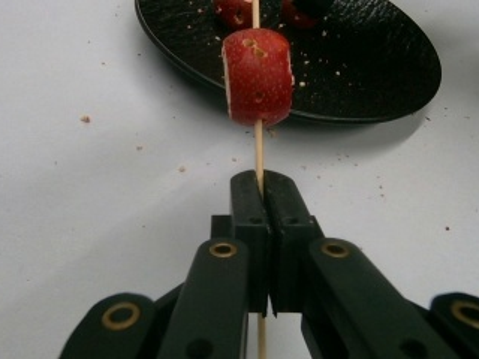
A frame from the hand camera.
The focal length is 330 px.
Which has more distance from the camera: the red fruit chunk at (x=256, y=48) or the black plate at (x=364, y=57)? the black plate
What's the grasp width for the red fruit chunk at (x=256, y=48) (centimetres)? about 1.8cm
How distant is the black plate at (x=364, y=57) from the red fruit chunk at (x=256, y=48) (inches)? about 7.1in
